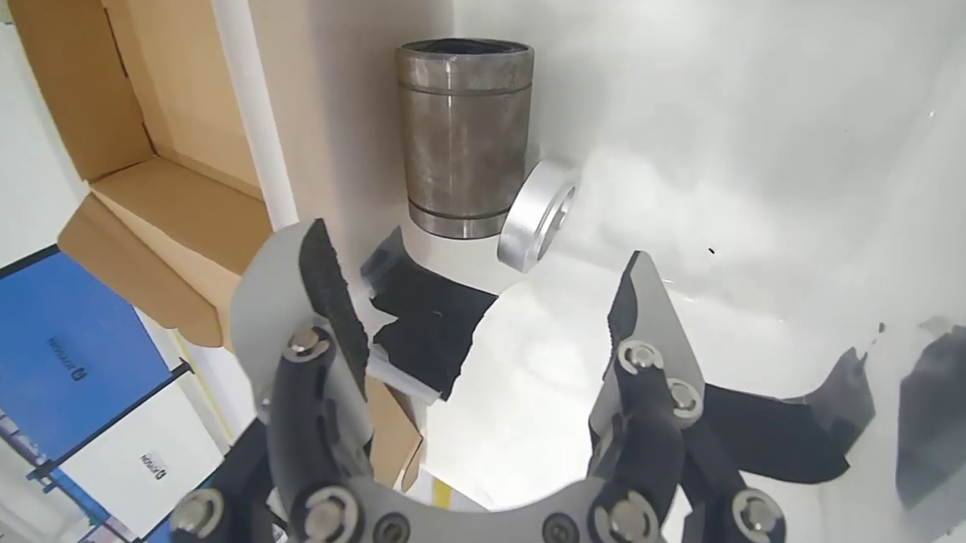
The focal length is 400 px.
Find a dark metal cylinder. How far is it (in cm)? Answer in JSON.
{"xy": [464, 92], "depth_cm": 13.2}
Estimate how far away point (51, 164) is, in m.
2.129
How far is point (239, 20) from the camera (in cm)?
10.2
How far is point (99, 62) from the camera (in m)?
0.304
